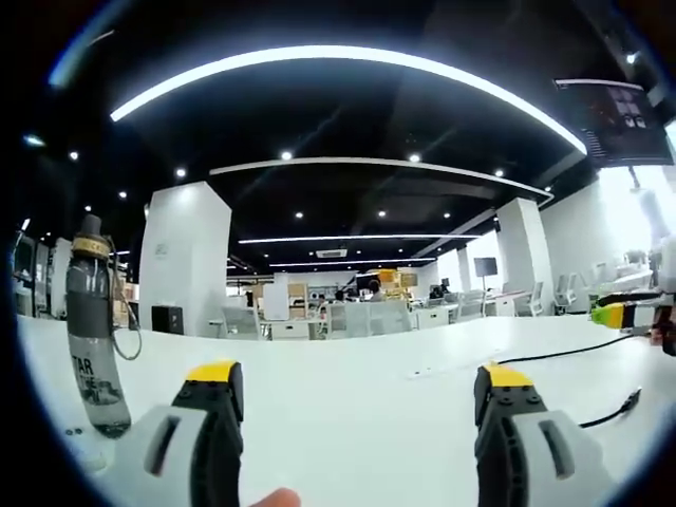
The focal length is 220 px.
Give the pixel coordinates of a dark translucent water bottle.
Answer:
[92,333]

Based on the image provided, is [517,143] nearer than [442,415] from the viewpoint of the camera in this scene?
No

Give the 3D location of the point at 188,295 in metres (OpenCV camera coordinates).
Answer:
(-1.931, 0.413, 2.024)

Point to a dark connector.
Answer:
(632,401)

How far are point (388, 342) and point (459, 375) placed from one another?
483mm

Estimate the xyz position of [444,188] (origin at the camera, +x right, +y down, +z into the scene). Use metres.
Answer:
(1.657, -1.320, 3.759)

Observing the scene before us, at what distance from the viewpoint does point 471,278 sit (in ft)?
19.016

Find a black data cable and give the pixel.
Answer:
(570, 351)

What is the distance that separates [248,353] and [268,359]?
12.9 centimetres

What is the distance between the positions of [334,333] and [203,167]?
9.855 ft

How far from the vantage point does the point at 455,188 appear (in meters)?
3.726

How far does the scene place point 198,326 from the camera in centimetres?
207.1

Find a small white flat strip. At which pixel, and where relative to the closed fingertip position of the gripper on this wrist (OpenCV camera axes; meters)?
[428,372], offset (0.159, 0.191, 0.290)

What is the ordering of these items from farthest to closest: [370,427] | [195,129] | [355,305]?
[195,129], [355,305], [370,427]

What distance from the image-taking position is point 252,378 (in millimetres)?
407

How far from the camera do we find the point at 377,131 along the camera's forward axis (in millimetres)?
2542

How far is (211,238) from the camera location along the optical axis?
2633 millimetres

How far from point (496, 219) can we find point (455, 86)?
13.589ft

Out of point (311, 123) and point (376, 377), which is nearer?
point (376, 377)

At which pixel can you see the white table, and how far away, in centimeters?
(349, 423), 23.9 centimeters

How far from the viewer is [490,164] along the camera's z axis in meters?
2.992

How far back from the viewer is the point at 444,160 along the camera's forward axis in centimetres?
307.1
